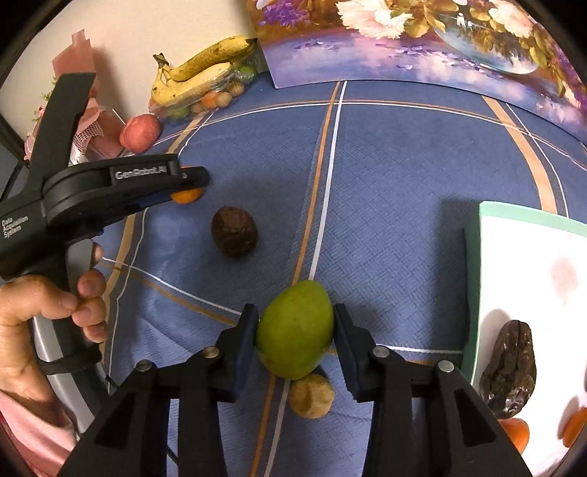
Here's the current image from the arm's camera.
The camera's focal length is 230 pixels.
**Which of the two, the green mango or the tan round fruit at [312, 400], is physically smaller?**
The tan round fruit

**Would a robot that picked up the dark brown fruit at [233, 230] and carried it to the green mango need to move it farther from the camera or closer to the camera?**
Closer

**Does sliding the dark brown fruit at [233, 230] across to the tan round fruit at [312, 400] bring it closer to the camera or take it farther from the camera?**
Closer

